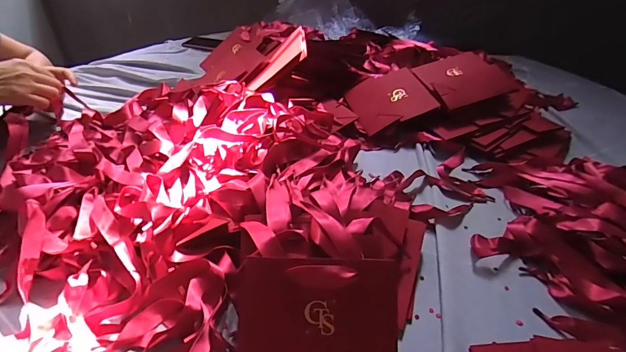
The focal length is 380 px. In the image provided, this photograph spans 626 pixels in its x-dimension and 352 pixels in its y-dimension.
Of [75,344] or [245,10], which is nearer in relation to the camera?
[75,344]

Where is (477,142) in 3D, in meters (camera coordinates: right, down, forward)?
(0.289, -0.059, 0.658)

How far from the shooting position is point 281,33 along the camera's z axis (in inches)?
36.55

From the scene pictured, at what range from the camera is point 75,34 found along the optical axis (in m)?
1.58

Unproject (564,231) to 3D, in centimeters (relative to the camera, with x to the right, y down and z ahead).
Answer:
(31.8, 7.0, 47.3)

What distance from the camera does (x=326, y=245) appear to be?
34.8 centimetres

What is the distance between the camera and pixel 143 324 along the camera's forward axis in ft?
1.24

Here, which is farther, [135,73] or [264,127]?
[135,73]

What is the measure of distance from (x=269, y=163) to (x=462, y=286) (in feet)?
0.95

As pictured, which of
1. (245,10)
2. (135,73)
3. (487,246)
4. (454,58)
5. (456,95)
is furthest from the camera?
(245,10)

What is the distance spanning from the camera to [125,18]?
57.73 inches

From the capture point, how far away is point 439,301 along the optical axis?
41.8cm

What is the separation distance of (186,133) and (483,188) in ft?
1.50

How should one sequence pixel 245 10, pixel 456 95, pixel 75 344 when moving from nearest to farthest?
pixel 75 344, pixel 456 95, pixel 245 10

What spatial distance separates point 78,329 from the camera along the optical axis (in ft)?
1.21

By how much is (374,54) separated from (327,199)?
52.6cm

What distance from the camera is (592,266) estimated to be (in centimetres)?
44.2

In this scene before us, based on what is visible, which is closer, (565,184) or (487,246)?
(487,246)

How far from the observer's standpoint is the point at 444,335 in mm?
389

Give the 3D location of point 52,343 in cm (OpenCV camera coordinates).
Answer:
(-25.9, 16.6, 37.2)

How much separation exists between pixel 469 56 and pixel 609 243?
453 mm

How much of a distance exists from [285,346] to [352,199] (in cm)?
18.7

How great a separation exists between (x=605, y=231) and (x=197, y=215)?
496mm
